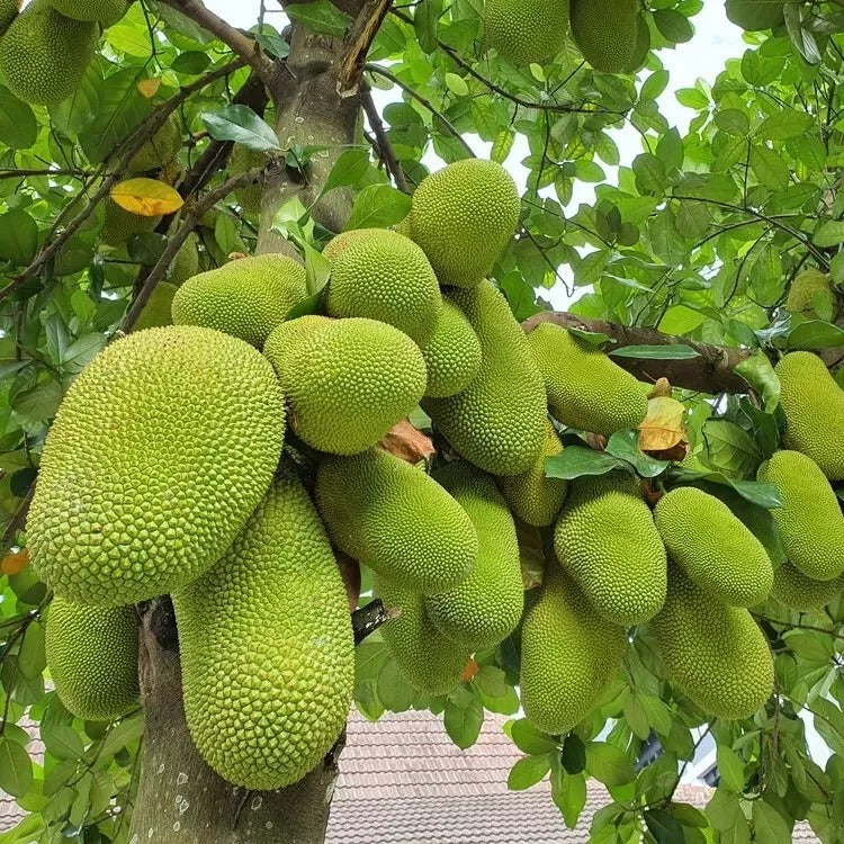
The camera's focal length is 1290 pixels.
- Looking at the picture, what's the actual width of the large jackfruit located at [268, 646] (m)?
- ~0.204 metres
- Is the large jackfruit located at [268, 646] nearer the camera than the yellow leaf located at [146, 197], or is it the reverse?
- the large jackfruit
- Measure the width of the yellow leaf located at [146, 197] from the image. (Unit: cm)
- ~7.1 centimetres
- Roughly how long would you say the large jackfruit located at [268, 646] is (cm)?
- ~36.8 centimetres
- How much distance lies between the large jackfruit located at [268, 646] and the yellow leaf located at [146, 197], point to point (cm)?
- ~121.4 centimetres
